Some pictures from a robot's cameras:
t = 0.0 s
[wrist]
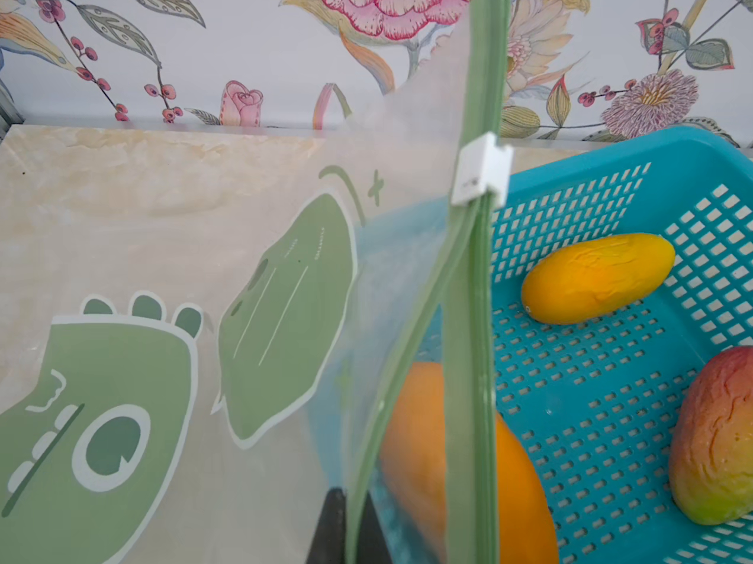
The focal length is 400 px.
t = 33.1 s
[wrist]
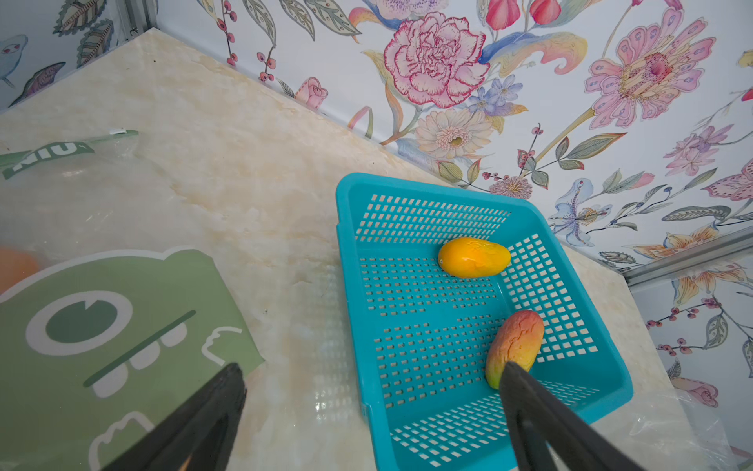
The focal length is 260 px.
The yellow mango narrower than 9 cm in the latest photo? yep
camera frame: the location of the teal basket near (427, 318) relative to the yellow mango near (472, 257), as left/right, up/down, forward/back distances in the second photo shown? left 6.6 cm, down 7.4 cm, back 1.8 cm
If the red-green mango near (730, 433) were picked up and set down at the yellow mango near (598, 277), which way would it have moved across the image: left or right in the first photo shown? left
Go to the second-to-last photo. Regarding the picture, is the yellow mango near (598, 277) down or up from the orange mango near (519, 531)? up
